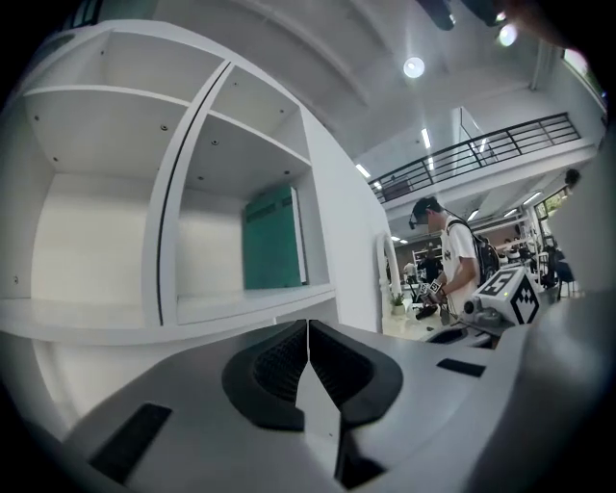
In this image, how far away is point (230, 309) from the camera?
5.80 inches

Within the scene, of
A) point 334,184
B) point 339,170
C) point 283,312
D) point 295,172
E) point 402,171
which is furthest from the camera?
point 402,171

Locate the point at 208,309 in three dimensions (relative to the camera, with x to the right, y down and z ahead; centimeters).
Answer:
(-10.7, 6.6, 13.0)

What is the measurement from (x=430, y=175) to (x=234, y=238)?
4.718 meters

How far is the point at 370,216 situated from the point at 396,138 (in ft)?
13.165

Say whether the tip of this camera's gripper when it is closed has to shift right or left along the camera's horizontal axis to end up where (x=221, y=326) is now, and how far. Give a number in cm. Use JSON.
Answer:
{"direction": "left", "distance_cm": 10.3}

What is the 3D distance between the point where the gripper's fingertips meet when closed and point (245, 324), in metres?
0.102

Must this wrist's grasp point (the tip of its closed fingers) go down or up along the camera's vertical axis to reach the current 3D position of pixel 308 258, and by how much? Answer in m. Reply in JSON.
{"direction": "up", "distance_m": 0.028}

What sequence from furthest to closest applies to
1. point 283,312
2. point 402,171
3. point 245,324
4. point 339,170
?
point 402,171
point 339,170
point 283,312
point 245,324

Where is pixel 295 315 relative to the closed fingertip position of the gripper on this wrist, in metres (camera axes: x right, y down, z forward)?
(-0.042, 0.131, 0.263)

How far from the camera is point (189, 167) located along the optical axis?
0.830ft

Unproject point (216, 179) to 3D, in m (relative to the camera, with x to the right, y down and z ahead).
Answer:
(-0.244, -0.180, 0.326)

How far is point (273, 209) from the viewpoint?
0.364 meters

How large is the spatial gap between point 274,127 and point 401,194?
422.2cm

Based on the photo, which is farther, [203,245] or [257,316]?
[203,245]

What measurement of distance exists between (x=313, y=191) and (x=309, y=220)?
2.86 inches

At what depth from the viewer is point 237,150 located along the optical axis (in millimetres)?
257

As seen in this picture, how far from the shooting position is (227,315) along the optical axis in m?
0.143

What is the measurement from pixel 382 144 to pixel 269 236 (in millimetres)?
5073

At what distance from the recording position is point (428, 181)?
9.913 feet

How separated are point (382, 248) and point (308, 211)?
107.4 cm

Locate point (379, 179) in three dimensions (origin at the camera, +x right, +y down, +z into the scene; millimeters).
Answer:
(2182, -2085, 3953)

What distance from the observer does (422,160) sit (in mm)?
3080

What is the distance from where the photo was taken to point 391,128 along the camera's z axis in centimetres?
303.8

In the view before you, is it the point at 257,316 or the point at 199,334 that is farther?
the point at 257,316

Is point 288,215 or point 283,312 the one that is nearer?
point 283,312

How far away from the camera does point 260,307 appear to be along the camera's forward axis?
174mm
